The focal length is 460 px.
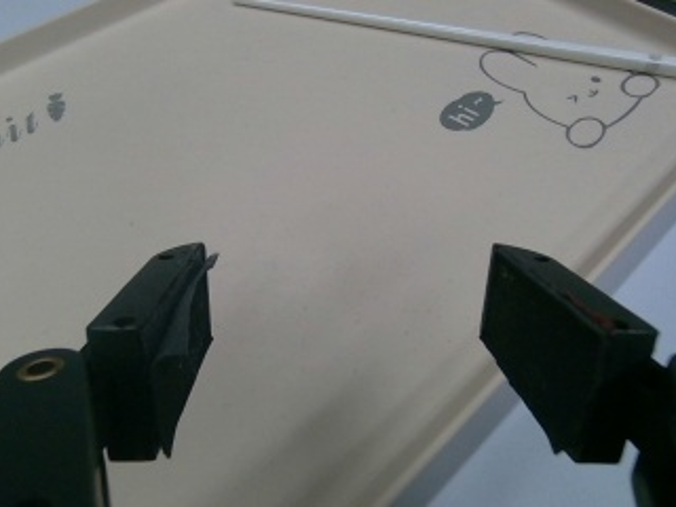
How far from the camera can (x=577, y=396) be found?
0.076 meters

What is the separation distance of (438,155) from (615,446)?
0.141 m

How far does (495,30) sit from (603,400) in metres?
0.225

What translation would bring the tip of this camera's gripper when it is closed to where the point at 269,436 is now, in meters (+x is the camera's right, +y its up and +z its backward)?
(-0.022, -0.048, -0.022)

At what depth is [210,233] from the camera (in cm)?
17.2

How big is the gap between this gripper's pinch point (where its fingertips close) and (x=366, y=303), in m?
0.048

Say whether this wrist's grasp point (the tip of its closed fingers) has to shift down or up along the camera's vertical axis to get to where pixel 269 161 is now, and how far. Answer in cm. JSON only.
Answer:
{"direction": "up", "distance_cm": 4.5}

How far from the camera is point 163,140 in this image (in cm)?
19.7

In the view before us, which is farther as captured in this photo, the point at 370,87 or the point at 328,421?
the point at 370,87

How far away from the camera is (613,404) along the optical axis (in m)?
0.074

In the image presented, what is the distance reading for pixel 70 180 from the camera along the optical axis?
183mm

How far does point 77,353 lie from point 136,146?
151 mm

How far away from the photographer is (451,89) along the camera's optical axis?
220 mm

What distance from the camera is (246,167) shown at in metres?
0.190

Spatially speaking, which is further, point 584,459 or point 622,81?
point 622,81

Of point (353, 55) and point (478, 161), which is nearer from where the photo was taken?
point (478, 161)

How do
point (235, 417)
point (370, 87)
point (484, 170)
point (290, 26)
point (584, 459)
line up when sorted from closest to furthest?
1. point (584, 459)
2. point (235, 417)
3. point (484, 170)
4. point (370, 87)
5. point (290, 26)

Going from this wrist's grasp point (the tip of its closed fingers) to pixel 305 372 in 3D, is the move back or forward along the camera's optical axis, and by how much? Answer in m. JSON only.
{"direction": "forward", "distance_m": 0.032}

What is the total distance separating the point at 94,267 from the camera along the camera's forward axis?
0.163m

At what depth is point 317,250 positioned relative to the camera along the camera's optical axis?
0.170 metres

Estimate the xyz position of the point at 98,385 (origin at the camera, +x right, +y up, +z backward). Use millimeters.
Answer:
(-36, -20, -66)

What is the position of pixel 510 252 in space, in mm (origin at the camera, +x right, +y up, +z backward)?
(35, 0, -97)

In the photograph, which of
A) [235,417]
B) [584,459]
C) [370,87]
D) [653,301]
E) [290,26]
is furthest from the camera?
[290,26]

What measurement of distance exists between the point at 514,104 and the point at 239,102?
0.415 ft

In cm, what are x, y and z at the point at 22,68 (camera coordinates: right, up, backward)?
(-16.2, 9.5, -22.0)

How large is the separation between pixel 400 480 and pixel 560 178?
0.444 feet

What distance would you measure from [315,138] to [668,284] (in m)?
0.144
